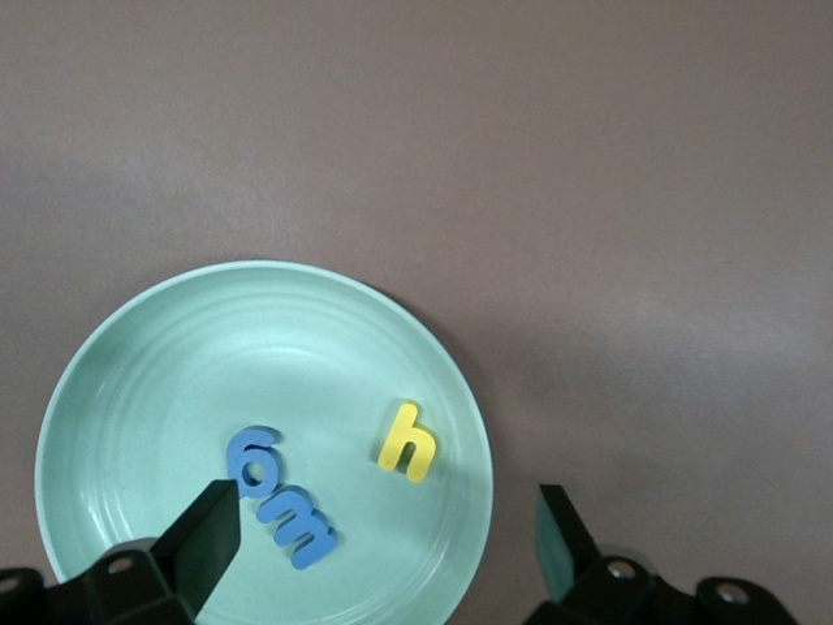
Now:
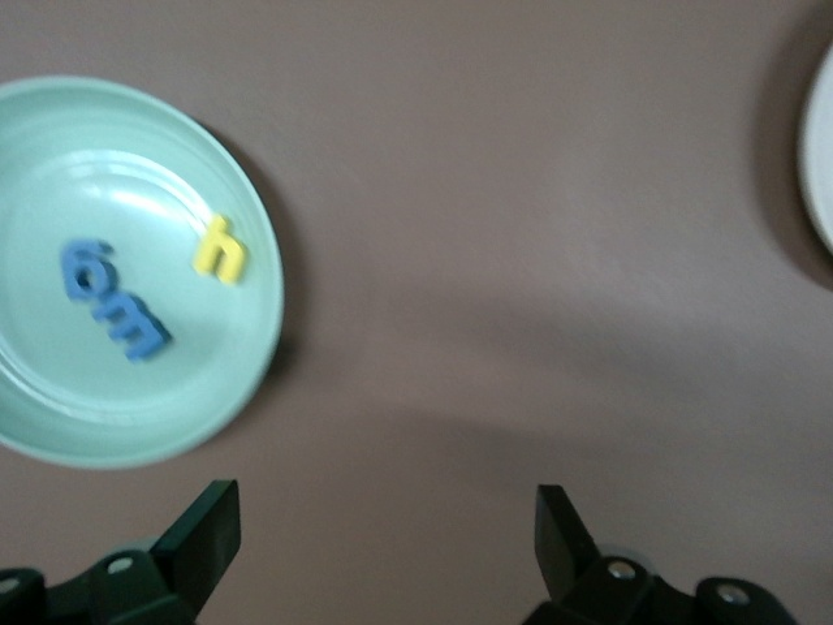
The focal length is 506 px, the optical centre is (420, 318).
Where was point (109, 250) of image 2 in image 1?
[278, 438]
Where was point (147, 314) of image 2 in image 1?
[318, 511]
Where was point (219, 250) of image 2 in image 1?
[408, 444]
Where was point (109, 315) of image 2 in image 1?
[277, 516]
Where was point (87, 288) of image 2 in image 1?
[253, 484]
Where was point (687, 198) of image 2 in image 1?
out of view
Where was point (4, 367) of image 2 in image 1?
hidden
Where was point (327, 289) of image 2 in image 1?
[526, 478]
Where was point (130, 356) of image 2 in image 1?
[298, 562]
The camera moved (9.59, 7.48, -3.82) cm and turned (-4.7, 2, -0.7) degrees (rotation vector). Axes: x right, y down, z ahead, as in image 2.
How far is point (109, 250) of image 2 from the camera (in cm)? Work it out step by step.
In image 1: (278, 438)
Lens distortion: small
Without the rotation = (278, 438) rotated by (4.7, -2, 0.7) degrees = (260, 394)
Parallax in x = 260 - 109 = 151 px
Pixels from centre = 260 - 420 = -160 px
Depth = (focal length * move right - pixels from centre * move ahead) / parallax = (506 * 9.59 - (-160) * (-3.82)) / 151 = (4852.54 - 611.2) / 151 = 4241.34 / 151 = 28.1 cm
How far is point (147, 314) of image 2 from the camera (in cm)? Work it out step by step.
In image 1: (318, 511)
Lens distortion: small
Without the rotation = (318, 511) rotated by (4.7, -2, 0.7) degrees = (300, 465)
Parallax in x = 300 - 147 = 153 px
Pixels from centre = 300 - 420 = -120 px
Depth = (focal length * move right - pixels from centre * move ahead) / parallax = (506 * 9.59 - (-120) * (-3.82)) / 153 = (4852.54 - 458.4) / 153 = 4394.14 / 153 = 28.7 cm
